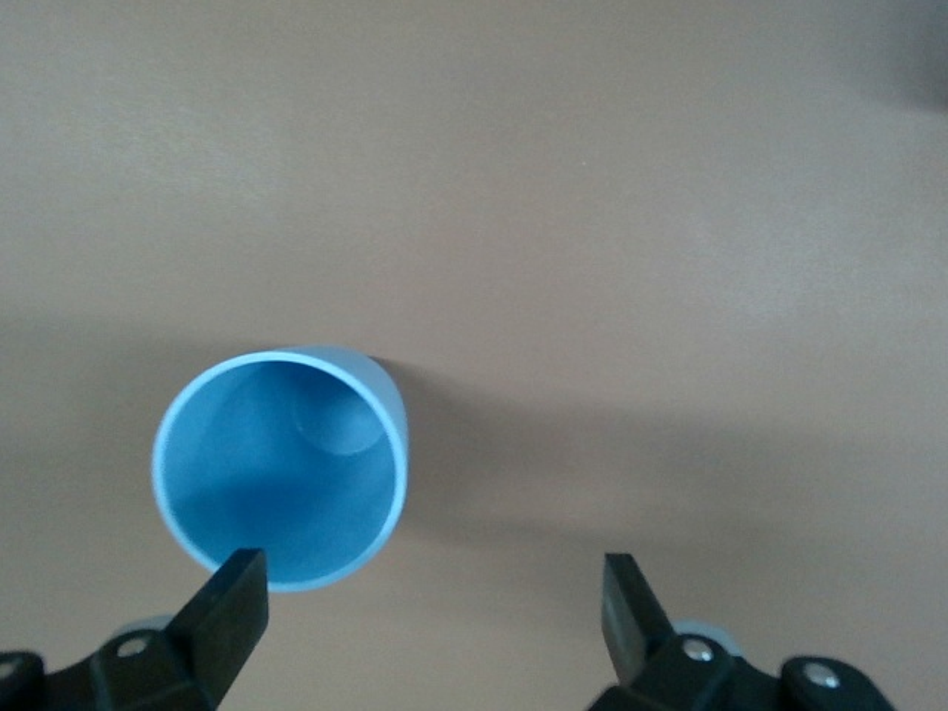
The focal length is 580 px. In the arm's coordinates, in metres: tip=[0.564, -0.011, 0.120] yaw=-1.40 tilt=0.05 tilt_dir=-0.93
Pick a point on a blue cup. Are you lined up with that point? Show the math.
Blue cup: pixel (282, 455)
Going straight down, the gripper lands at: (443, 453)
Error right in the image ≈ -0.074 m
Error up in the image ≈ 0.006 m
Image right, in the arm's axes = (cos(yaw), sin(yaw)) = (cos(-1.40), sin(-1.40)) = (0.170, -0.985)
Image up, in the arm's axes = (-sin(yaw), cos(yaw)) = (0.985, 0.170)
Move = error right × image right + error up × image up = -0.074 × (0.170, -0.985) + 0.006 × (0.985, 0.170) = (-0.007, 0.074) m
New position = tip + move = (0.564, -0.011) + (-0.007, 0.074) = (0.557, 0.063) m
Length of the move = √((-0.007)² + 0.074²) = 0.074 m
Lined up (within 0.02 m)? 0.074 ≥ 0.02, so no
